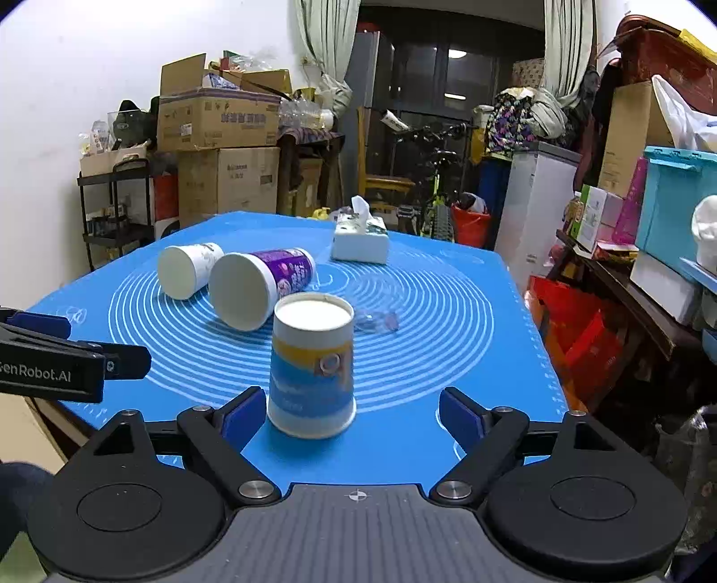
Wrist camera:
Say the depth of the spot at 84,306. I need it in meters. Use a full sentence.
From where the picture was taken, the spot at 84,306 is about 0.34 m away.
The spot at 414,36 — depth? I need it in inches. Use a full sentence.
Measured from the camera, the spot at 414,36 is 96 in away.
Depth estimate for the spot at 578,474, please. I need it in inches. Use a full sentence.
Relative to the camera, the spot at 578,474 sits at a depth of 2 in.
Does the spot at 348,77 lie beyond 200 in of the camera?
No
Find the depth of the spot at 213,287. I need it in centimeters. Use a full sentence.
The range from the camera to the spot at 213,287 is 33 cm.
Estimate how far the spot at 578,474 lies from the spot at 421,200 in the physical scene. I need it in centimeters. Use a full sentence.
The straight-line distance between the spot at 421,200 and the spot at 578,474 is 183 cm.
